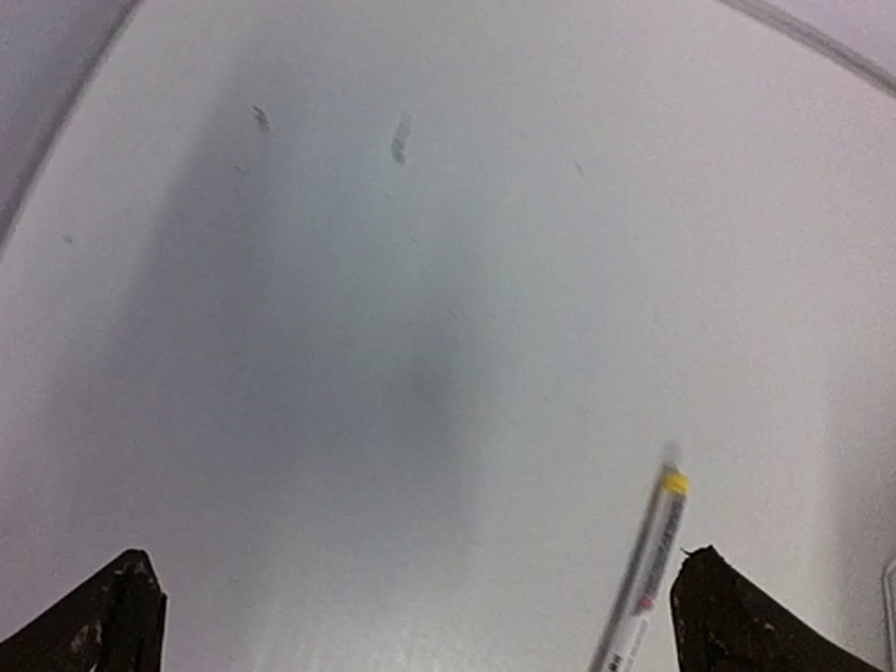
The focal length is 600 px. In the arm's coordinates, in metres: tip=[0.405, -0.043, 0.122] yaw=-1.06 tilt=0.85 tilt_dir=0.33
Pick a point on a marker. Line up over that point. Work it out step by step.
Marker: pixel (643, 598)
Spot straight below the gripper: (360, 549)
Offset right in the picture: about 0.116 m
Offset up in the picture: about -0.027 m
Picture right, in the arm's axes = (cos(yaw), sin(yaw)) = (cos(-1.06), sin(-1.06)) = (0.489, -0.872)
Picture up, in the arm's axes = (-sin(yaw), cos(yaw)) = (0.872, 0.489)
Move = offset right * picture right + offset up * picture up = 0.116 * (0.489, -0.872) + (-0.027) * (0.872, 0.489) = (0.033, -0.114) m
New position = tip + move = (0.405, -0.043) + (0.033, -0.114) = (0.438, -0.157) m
Length of the move = sqrt(0.033^2 + (-0.114)^2) = 0.119 m
Lined up before the move (within 0.02 m)? 0.119 >= 0.02, so no
